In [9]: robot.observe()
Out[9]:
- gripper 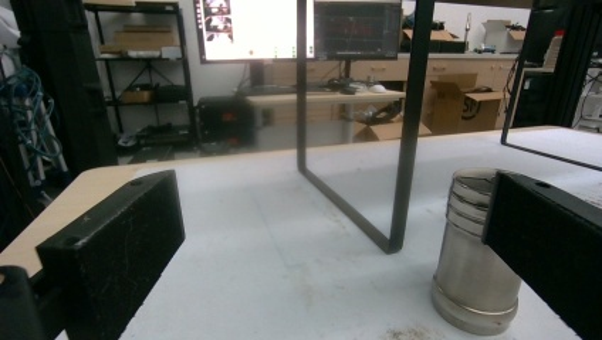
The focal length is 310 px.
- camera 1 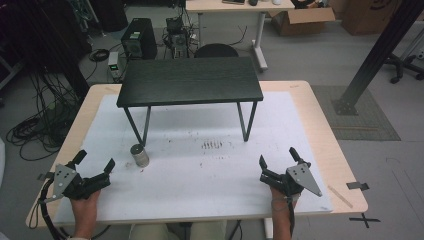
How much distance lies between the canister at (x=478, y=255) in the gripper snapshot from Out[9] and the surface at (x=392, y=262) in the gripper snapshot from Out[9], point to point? 7.7 centimeters.
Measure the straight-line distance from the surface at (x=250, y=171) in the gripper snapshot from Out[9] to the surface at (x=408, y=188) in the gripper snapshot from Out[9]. 22.6 centimeters.
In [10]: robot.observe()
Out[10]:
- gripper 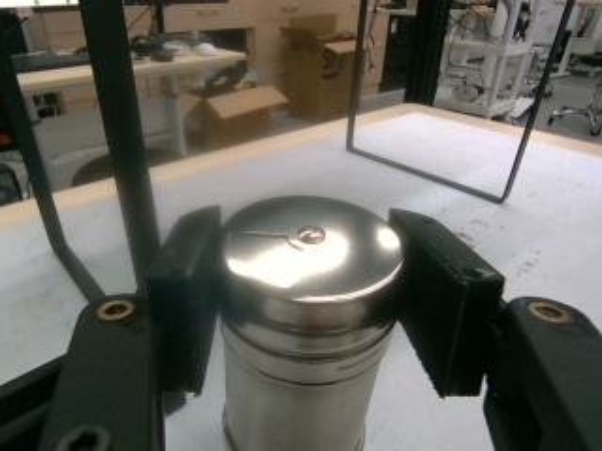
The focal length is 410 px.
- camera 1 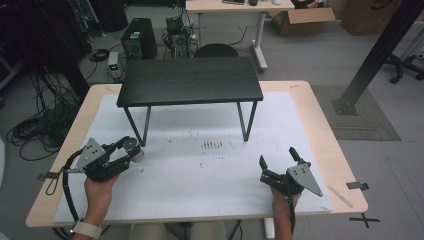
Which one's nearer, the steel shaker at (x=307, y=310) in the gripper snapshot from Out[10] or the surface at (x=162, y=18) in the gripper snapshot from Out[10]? The steel shaker at (x=307, y=310) in the gripper snapshot from Out[10].
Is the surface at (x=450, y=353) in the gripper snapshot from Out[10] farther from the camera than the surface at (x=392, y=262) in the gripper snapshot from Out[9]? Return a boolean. False
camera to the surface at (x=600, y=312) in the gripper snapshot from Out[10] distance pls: 28.5 centimeters.
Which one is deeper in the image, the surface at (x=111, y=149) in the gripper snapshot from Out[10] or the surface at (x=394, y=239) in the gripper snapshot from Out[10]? The surface at (x=111, y=149) in the gripper snapshot from Out[10].
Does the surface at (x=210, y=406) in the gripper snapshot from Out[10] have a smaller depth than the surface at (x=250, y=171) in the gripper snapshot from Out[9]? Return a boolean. True
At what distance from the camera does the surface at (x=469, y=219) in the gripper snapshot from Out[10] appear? 38.7 centimeters.
